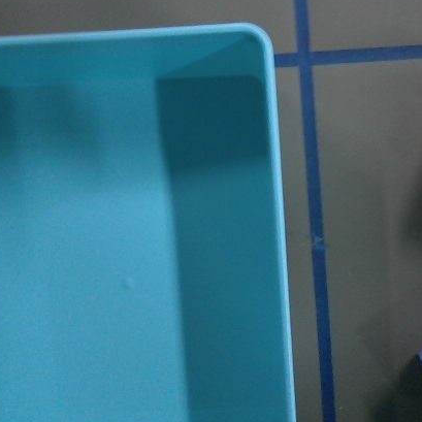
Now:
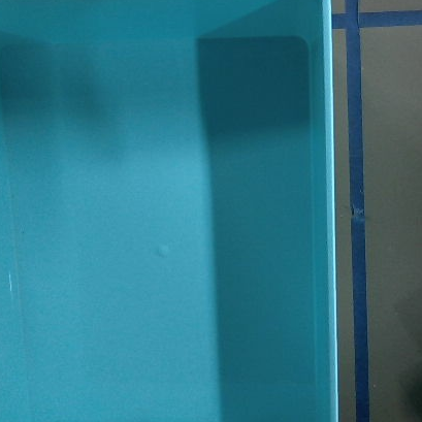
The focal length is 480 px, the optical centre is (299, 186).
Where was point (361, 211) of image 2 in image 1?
[321, 238]
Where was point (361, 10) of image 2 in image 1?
[312, 49]
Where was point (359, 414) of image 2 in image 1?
out of view
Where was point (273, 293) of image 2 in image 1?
[238, 321]
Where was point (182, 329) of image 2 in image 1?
[149, 360]
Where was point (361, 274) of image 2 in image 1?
[323, 300]
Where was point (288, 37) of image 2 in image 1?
[245, 76]
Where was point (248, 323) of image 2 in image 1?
[214, 352]
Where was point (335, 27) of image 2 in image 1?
[288, 66]
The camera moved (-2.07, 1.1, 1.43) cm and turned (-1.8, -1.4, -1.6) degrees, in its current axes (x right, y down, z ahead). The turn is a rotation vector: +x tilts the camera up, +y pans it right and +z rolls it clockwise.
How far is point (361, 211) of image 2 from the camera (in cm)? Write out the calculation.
Same point in image 1: (321, 238)
Lens distortion: small
With the camera's turn undone = (321, 238) rotated by (1.8, 1.4, 1.6) degrees = (331, 224)
Disparity in x = 331 - 361 = -30 px
Pixels from centre = 331 - 299 = 32 px
Depth = (focal length * move right - pixels from centre * move ahead) / disparity = (480 * (-2.07) - 32 * 1.43) / (-30) = (-993.6 - 45.76) / (-30) = -1039.36 / (-30) = 34.6 cm
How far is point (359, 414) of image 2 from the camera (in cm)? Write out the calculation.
Same point in image 1: out of view, so can't triangulate
Depth by eye: about 36.2 cm
